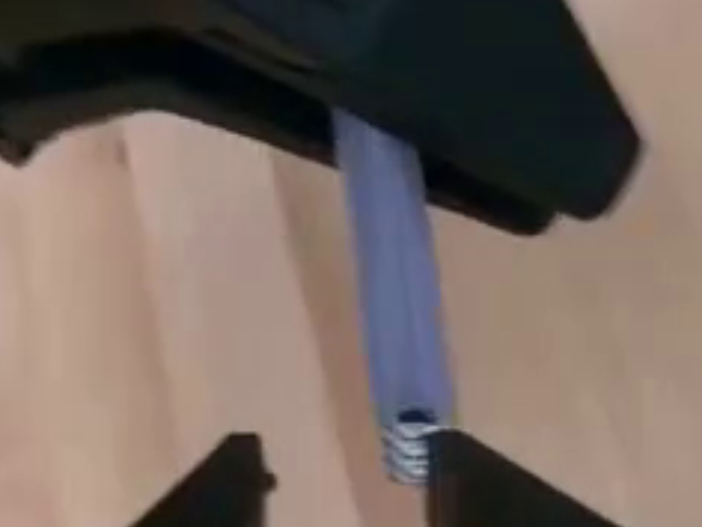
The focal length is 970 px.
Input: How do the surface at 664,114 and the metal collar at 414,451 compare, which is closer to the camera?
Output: metal collar at 414,451
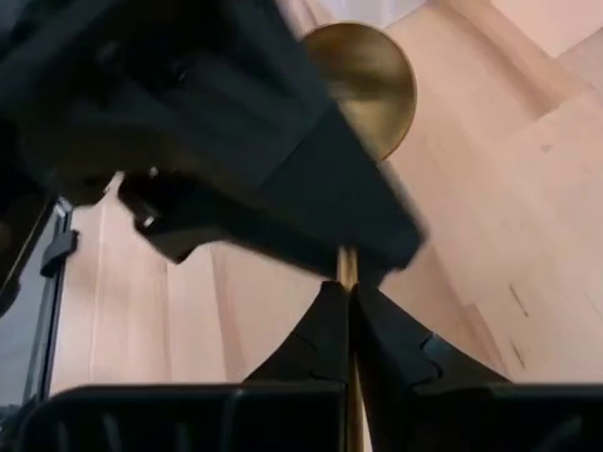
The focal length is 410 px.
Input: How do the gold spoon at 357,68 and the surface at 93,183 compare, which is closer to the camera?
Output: surface at 93,183
